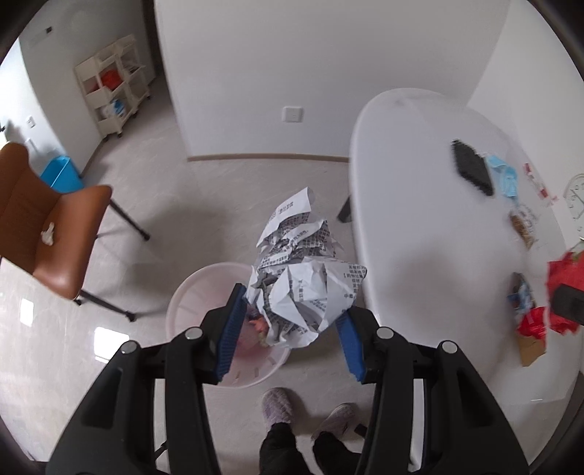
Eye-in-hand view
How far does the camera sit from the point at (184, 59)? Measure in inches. 27.9
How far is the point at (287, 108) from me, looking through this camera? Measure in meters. 1.041
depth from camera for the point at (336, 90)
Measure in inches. 36.8
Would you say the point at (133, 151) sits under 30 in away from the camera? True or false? false
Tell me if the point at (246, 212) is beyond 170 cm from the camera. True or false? false
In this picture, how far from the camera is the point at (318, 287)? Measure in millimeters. 84
